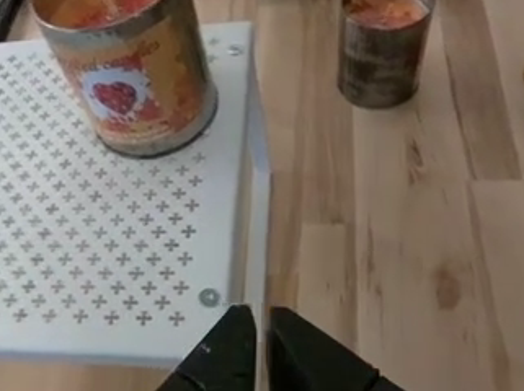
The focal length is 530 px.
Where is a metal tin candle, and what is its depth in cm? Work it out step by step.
Location: (113, 5)
Opposite edges: (61, 65), (198, 31)
Apparent size = √((198 - 61)² + (65 - 31)²) = 141 px
True size ≈ 7.0 cm
Depth = focal length × true size / apparent size = 530 × 7.0 / 141 = 26.3 cm
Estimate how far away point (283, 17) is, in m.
0.584
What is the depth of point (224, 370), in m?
0.076
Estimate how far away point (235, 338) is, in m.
0.089
